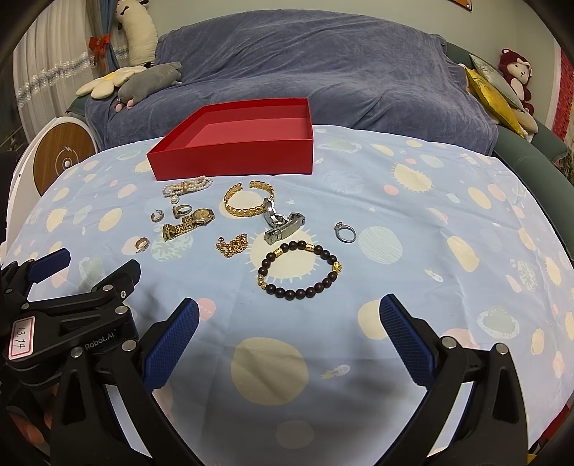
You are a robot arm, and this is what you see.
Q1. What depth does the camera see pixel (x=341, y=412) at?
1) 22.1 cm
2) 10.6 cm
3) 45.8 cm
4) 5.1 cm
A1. 2

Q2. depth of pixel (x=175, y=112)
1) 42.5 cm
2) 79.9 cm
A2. 2

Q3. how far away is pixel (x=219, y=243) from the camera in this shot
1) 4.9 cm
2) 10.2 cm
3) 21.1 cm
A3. 3

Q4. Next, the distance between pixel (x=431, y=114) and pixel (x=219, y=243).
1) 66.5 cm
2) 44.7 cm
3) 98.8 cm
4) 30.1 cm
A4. 3

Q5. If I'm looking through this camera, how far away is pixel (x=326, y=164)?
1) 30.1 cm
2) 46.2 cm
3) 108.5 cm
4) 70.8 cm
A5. 1

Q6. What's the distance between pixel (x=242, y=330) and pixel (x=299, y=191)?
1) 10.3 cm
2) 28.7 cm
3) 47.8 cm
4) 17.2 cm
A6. 4

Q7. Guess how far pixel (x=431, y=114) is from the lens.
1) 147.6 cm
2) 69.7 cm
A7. 2

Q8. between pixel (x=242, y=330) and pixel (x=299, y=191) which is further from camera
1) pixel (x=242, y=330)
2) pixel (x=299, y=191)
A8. 2

